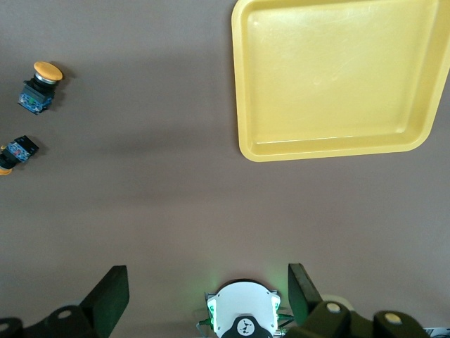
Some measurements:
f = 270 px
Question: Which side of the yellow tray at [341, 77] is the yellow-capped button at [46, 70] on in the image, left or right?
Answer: Left.

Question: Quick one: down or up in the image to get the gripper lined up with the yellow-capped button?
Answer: Up.

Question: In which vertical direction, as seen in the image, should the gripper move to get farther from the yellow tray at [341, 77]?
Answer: Down.

